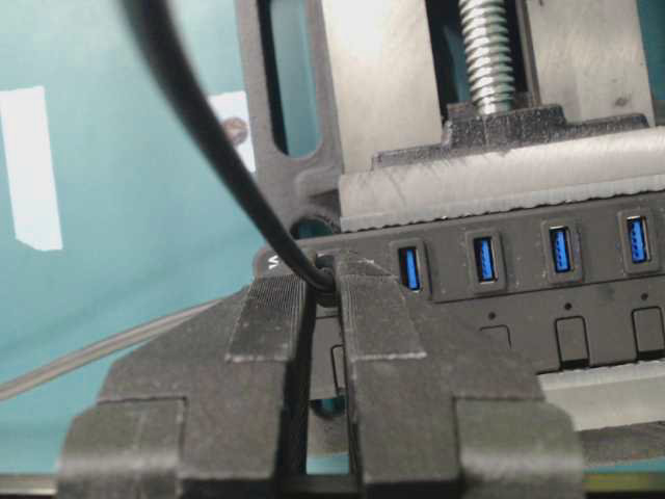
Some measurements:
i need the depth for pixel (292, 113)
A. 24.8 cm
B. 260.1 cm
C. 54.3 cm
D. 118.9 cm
A. 24.8 cm
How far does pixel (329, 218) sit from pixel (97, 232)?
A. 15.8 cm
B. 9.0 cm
B. 9.0 cm
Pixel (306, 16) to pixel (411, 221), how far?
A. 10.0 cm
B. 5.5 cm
A. 10.0 cm
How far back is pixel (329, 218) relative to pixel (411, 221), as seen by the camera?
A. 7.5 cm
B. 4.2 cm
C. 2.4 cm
B. 4.2 cm
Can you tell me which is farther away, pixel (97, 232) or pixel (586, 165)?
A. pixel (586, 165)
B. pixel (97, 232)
B. pixel (97, 232)
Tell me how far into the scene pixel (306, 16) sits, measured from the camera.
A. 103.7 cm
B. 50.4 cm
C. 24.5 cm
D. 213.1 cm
C. 24.5 cm
